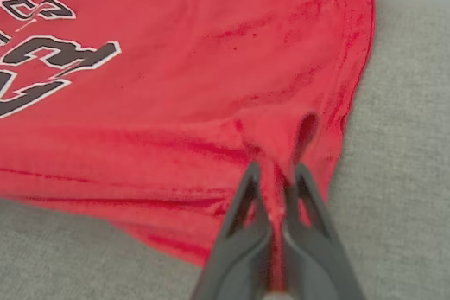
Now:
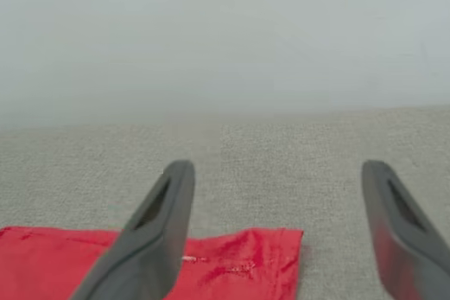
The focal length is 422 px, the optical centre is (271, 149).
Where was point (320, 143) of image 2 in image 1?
[424, 58]
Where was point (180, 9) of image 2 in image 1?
out of view
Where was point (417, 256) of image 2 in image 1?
on the gripper
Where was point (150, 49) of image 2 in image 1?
out of view
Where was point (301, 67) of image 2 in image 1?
out of view
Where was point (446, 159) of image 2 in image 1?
out of view
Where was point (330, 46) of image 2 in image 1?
out of view
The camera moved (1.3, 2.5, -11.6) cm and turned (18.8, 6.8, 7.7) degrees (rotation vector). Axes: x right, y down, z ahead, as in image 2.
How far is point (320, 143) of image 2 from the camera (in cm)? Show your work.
Same point in image 1: (424, 58)
Lens distortion: small
Corrected for the turn = (424, 58) rotated by (-18.8, -6.8, -7.7) degrees = (363, 183)
Shift in x = 363 - 320 = 43 px
Pixels from centre = 363 - 271 = 92 px
Depth = (focal length · move right - pixels from centre · move ahead) / shift = (422 · 1.3 - 92 · (-11.6)) / 43 = (548.6 - (-1067.2)) / 43 = 1615.8 / 43 = 37.6 cm
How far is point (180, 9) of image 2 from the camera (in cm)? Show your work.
Same point in image 1: out of view, so can't triangulate
Depth by eye ≈ 54.5 cm
